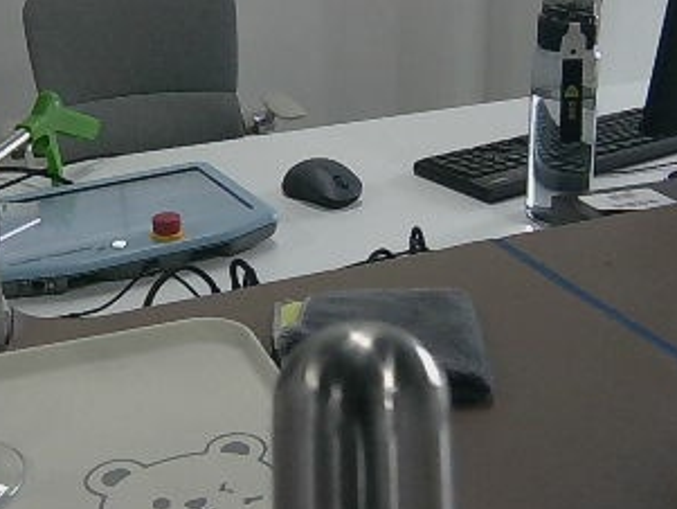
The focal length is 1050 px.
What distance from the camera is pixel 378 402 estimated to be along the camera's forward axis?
4.31 inches

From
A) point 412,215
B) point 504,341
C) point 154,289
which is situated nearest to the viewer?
point 504,341

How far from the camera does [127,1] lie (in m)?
2.100

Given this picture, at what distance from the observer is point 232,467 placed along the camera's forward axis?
531mm

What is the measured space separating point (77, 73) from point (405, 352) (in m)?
2.094

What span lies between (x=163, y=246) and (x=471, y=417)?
0.508 m

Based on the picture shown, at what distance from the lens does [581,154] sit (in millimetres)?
1106

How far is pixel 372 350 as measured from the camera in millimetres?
112

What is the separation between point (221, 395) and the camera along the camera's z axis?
59.9 cm

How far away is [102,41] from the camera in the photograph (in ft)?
6.891

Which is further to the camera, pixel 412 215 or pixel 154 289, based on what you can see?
pixel 412 215

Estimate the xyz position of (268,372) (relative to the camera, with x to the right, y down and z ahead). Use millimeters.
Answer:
(-40, 68, 607)

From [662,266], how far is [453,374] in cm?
24.8

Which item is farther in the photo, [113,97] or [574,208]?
[113,97]

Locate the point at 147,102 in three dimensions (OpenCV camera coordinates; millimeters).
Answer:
(-393, -312, 2121)

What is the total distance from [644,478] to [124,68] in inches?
69.72

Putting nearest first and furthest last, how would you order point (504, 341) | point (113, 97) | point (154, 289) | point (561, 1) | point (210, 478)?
point (210, 478) → point (504, 341) → point (154, 289) → point (561, 1) → point (113, 97)

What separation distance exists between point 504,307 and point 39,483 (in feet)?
1.078

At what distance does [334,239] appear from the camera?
3.589ft

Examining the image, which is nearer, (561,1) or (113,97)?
(561,1)

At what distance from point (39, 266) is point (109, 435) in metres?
0.448

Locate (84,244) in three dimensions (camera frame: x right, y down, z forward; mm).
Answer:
(-251, -10, 1025)

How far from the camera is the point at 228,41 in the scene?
2.172m
